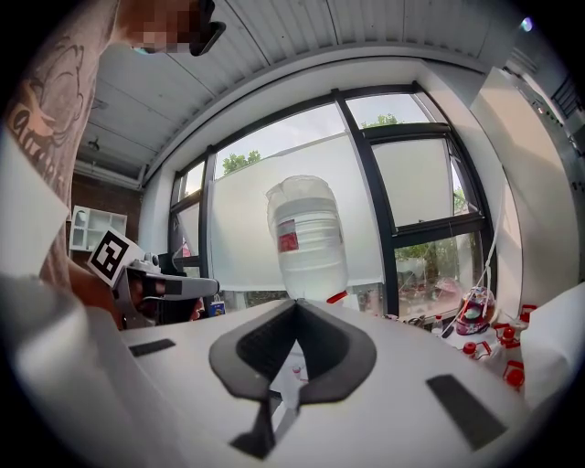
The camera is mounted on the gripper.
Camera distance of the spot at (381, 155)? Round it. Reply in plain English. Answer: About 91 cm from the camera.
Find the real distance, not the image one, between the spot at (337, 253) and the spot at (381, 155). Round it. Reply in plain English. Answer: Roughly 99 cm.
Say whether the spot at (337, 253) sits closer to the lens than the spot at (339, 115) does. Reply YES or NO. Answer: YES
How far is the spot at (219, 176) from me, looking through this camera? Round it. Reply in plain English. Answer: Its depth is about 148 cm.
Estimate depth: the spot at (201, 172). Round it. Reply in plain English. Answer: The depth is 164 cm.
What's the depth to the spot at (252, 175)? Round it. Reply in plain English. Answer: I'd say 128 cm.
In this picture, how far from the camera is the spot at (277, 212)? Round it. Reply in plain English. Answer: Its depth is about 48 cm.
Distance, the spot at (219, 176) to the spot at (339, 115)? Round it. Reply in plain English. Answer: Just about 146 cm.
